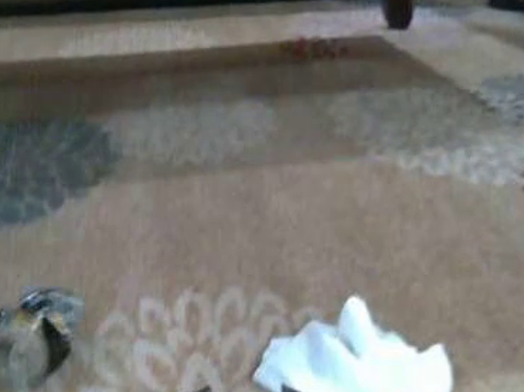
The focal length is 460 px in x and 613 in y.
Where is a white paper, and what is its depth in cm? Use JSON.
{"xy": [360, 368], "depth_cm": 37.4}
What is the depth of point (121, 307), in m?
0.50
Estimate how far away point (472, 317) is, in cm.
48.2
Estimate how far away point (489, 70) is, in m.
1.10
